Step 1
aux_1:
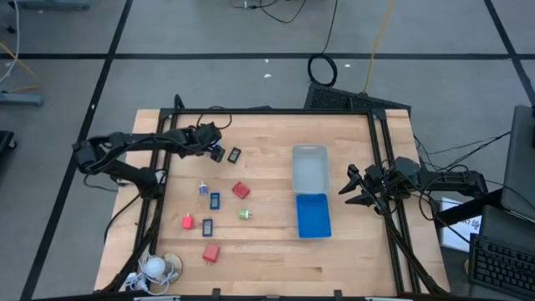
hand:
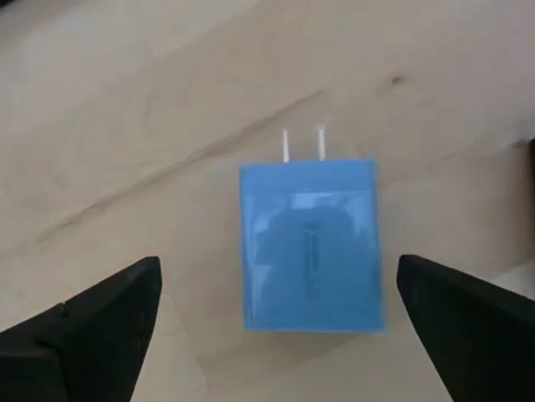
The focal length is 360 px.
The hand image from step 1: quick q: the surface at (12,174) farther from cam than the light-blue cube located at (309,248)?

yep

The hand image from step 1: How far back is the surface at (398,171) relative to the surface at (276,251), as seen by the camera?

~2.8 cm

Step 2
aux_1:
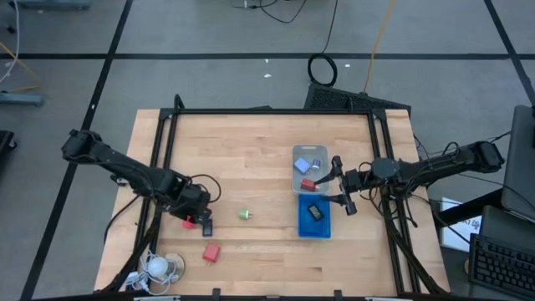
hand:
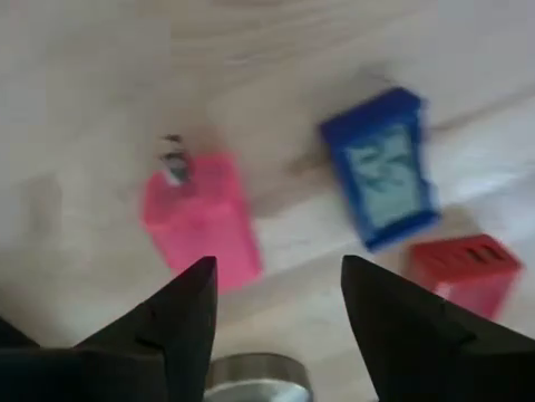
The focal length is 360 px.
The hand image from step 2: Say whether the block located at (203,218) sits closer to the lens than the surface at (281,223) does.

yep

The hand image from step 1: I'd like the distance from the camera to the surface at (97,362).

~6.8 cm

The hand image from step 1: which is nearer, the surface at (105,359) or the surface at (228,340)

the surface at (105,359)

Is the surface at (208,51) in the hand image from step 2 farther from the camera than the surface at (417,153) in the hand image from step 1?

nope

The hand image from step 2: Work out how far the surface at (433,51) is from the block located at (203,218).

~10.4 cm

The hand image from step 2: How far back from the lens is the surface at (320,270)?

~19.6 cm

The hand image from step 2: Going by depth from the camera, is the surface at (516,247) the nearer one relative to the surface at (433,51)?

nope

